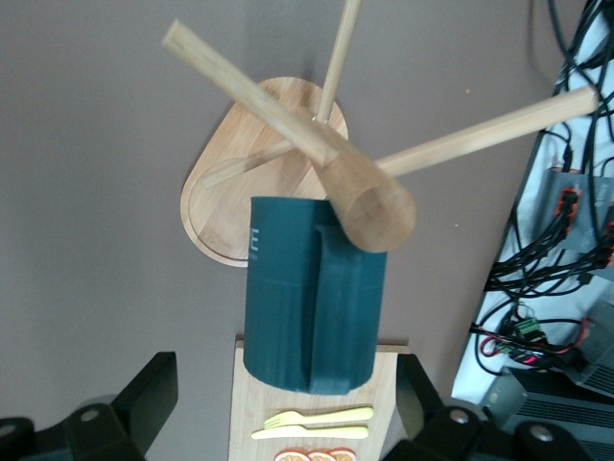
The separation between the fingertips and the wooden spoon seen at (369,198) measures 9.2 centimetres.
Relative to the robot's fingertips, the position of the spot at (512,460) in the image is lower.
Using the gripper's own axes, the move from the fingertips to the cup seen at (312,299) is 1.1 centimetres right, 3.2 centimetres up and 0.9 centimetres forward.
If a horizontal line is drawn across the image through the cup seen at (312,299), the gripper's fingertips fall below it.
